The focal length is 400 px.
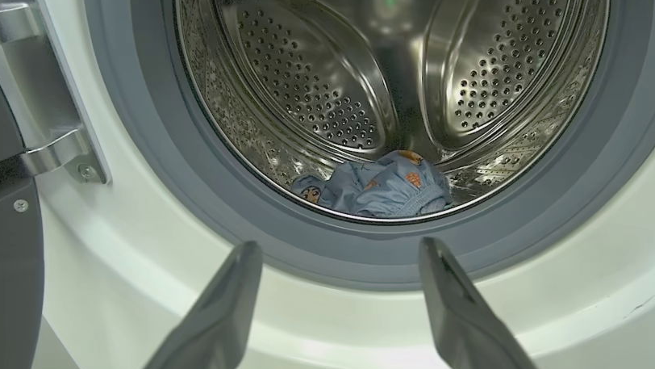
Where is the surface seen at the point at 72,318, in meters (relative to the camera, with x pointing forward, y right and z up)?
(0.351, -0.222, -0.116)

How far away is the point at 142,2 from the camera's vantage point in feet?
0.771

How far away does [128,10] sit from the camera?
22.3 centimetres

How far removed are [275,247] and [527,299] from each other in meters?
0.198

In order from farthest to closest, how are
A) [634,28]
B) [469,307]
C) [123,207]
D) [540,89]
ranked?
1. [540,89]
2. [123,207]
3. [634,28]
4. [469,307]

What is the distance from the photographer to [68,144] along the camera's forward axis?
26.1cm

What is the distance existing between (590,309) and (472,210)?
11.6 cm

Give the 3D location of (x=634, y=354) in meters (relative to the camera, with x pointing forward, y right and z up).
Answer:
(0.286, 0.235, -0.131)

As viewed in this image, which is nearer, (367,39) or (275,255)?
(275,255)

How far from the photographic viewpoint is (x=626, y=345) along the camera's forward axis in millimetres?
282

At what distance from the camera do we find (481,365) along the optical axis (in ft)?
0.234

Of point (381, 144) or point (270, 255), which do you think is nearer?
point (270, 255)

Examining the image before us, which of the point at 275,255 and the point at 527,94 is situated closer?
the point at 275,255

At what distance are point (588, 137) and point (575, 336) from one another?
15.4 centimetres

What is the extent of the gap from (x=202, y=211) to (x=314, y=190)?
22.4 cm

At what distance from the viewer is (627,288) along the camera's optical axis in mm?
270

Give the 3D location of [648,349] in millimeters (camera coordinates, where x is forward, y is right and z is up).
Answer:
(280, 242, -125)

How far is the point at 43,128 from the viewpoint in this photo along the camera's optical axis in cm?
25.8

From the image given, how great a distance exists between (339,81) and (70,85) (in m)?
0.422

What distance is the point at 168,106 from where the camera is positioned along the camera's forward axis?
0.274 metres

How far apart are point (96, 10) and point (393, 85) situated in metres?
0.443

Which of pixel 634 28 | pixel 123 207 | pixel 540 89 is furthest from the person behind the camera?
pixel 540 89

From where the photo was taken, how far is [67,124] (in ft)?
0.861
